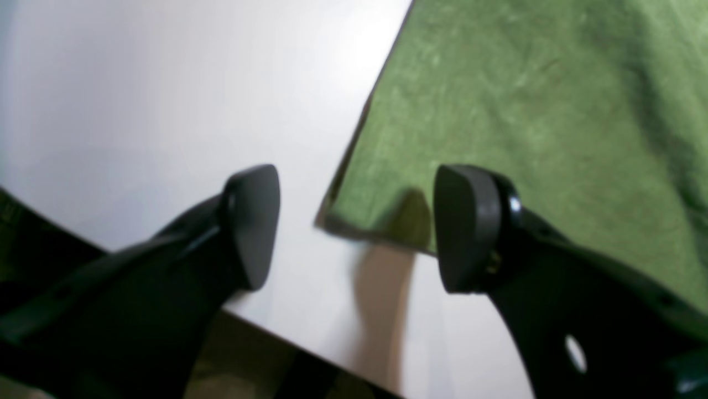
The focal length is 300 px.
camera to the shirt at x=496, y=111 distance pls ~14.7 cm
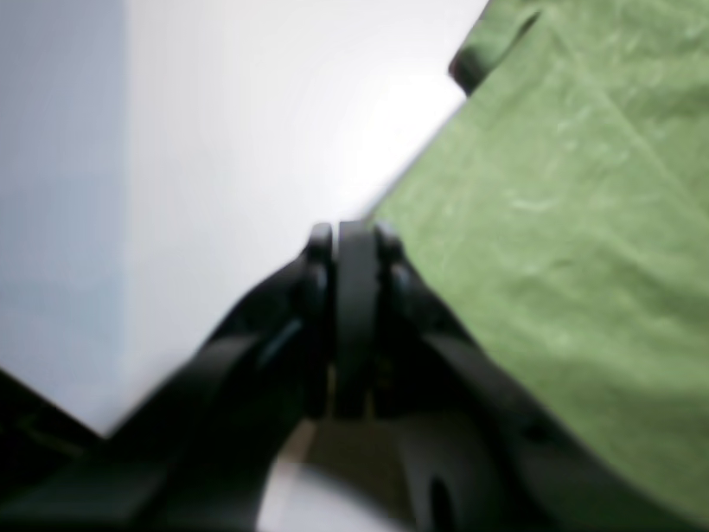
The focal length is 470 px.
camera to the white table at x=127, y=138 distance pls ~20.2 cm
